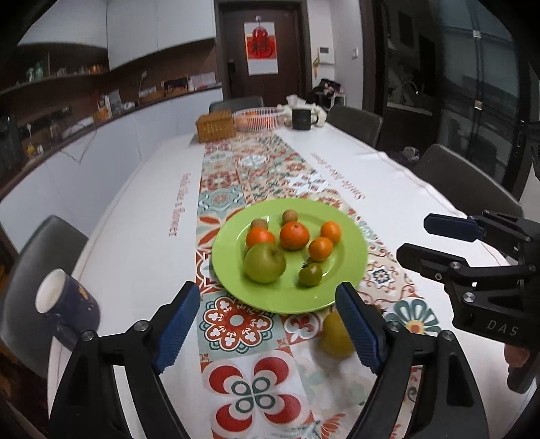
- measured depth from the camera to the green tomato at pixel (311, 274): 0.24 m.
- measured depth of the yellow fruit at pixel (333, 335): 0.16 m.
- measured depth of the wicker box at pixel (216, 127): 0.75 m.
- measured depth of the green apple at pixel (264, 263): 0.23 m.
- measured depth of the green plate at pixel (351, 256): 0.26 m.
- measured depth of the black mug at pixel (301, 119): 0.79 m.
